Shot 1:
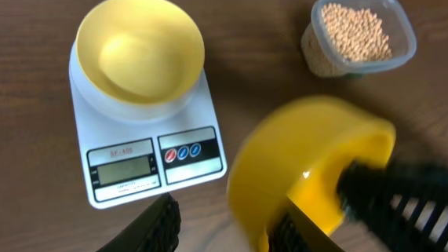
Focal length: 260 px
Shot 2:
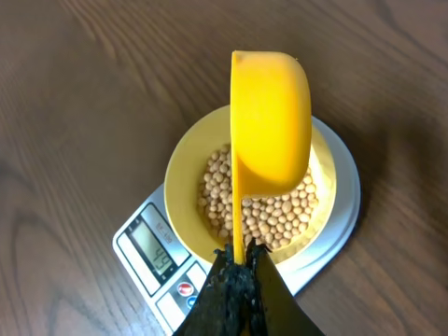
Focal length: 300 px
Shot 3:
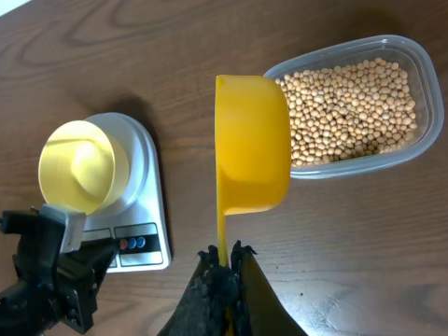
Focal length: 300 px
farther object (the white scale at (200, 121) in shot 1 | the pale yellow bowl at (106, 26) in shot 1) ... the white scale
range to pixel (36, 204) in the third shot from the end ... 0.260 metres
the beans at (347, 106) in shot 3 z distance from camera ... 0.301 metres
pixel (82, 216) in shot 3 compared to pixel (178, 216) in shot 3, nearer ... pixel (82, 216) in shot 3
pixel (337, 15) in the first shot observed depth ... 0.353 metres
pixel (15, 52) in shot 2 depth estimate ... 0.474 metres
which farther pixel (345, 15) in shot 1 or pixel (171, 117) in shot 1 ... pixel (345, 15) in shot 1
